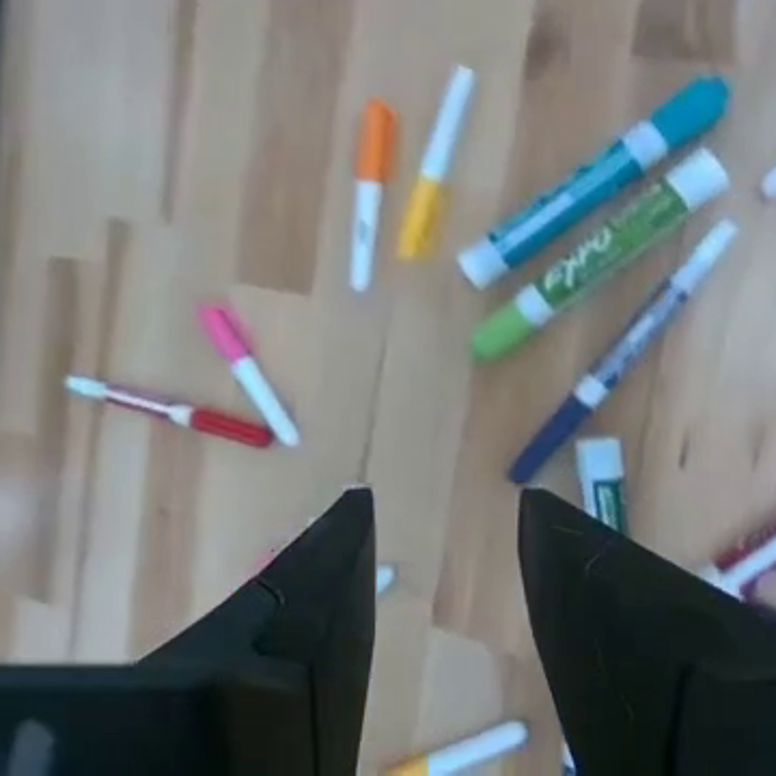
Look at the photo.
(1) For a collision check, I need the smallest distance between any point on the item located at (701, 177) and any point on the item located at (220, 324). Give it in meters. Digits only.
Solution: 0.101
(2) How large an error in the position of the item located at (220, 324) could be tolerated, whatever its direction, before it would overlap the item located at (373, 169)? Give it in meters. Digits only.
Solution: 0.064
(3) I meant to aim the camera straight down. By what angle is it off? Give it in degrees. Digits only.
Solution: 22
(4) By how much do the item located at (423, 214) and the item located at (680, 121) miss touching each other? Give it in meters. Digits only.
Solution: 0.021
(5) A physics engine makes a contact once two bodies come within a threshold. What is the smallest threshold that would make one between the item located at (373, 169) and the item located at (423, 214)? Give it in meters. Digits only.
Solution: 0.013
